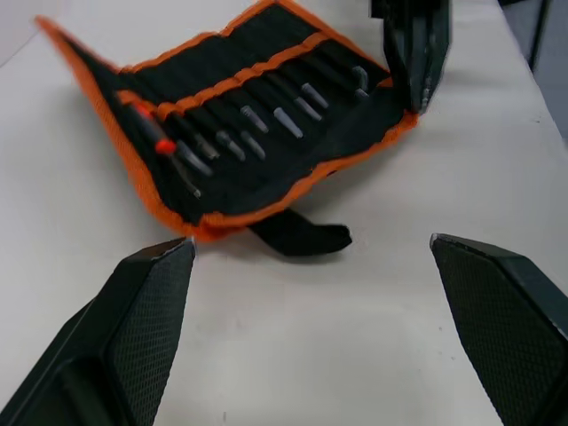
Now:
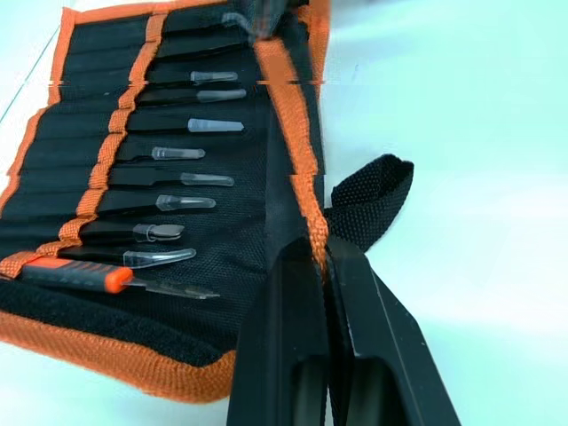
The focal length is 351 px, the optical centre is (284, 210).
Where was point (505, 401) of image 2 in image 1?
out of view
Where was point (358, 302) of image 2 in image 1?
on the gripper
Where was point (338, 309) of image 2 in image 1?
on the gripper
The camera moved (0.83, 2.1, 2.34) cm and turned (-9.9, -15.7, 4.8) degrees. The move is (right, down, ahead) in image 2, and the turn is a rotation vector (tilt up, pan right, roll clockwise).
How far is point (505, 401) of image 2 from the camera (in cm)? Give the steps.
Same point in image 1: out of view, so can't triangulate
Depth by eye ≈ 8.8 cm
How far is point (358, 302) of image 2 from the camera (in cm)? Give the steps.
Same point in image 1: it moves with the camera, so can't triangulate
Depth by eye ≈ 6.6 cm
